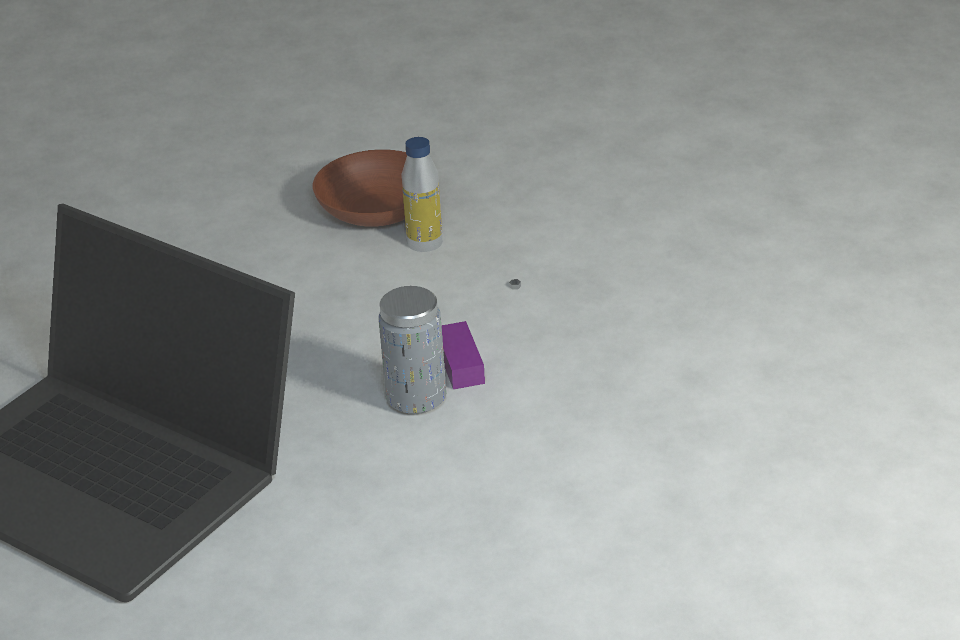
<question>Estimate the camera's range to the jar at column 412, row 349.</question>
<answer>From the viewpoint of this photo, the jar at column 412, row 349 is 7.0 feet away.</answer>
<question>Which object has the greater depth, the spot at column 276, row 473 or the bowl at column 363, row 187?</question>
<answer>Of the two, the spot at column 276, row 473 and the bowl at column 363, row 187, the farther is the bowl at column 363, row 187.</answer>
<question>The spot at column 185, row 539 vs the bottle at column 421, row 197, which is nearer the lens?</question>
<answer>Weighing the spot at column 185, row 539 against the bottle at column 421, row 197 for camera distance, the nearer is the spot at column 185, row 539.</answer>
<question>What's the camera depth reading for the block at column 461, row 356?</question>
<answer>Relative to the camera, the block at column 461, row 356 sits at a depth of 7.3 feet.</answer>
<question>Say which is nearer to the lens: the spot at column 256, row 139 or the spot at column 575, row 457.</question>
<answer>Looking at the spot at column 256, row 139 and the spot at column 575, row 457, what sits nearer the lens is the spot at column 575, row 457.</answer>
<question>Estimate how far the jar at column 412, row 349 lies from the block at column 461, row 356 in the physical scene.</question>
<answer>The direct distance between the block at column 461, row 356 and the jar at column 412, row 349 works out to 0.4 feet.</answer>
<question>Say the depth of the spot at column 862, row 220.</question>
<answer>The spot at column 862, row 220 lies at roughly 8.1 feet from the camera.</answer>
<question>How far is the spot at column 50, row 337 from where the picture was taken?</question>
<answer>The estimated depth of the spot at column 50, row 337 from the camera is 7.4 feet.</answer>
